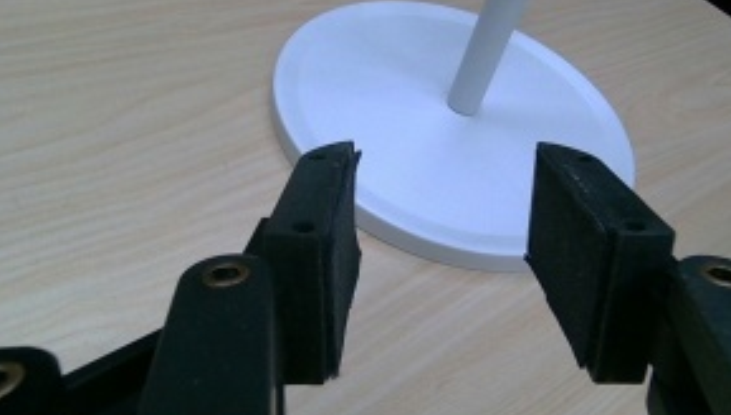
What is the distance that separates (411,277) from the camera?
0.24 metres

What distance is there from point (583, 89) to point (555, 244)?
0.919 ft

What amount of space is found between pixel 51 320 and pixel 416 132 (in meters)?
0.18

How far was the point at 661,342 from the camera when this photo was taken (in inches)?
3.01

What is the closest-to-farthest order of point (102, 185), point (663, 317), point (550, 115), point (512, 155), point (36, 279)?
point (663, 317)
point (36, 279)
point (102, 185)
point (512, 155)
point (550, 115)

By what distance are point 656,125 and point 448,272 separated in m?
0.21

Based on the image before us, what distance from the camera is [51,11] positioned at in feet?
1.00

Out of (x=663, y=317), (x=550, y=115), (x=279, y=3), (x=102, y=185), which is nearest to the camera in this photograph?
(x=663, y=317)

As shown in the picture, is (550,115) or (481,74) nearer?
(481,74)

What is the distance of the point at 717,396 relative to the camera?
2.30 inches

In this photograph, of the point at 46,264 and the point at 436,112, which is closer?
the point at 46,264

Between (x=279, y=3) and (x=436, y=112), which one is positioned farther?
(x=279, y=3)

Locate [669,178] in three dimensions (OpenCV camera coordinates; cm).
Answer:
(18.6, -1.8, 32.1)

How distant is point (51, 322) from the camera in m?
0.20

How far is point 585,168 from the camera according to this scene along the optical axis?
96 millimetres

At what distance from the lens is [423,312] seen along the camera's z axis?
0.750 feet

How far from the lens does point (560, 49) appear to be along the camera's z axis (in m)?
0.39

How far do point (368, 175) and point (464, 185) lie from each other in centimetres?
4.8

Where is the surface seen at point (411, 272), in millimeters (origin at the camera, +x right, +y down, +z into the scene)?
(20, 28, 240)

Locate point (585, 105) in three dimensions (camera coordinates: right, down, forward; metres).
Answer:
(0.139, -0.064, 0.333)

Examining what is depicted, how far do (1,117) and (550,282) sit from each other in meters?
0.25

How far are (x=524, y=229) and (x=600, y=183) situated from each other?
16.9 centimetres

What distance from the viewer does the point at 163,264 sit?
221 millimetres
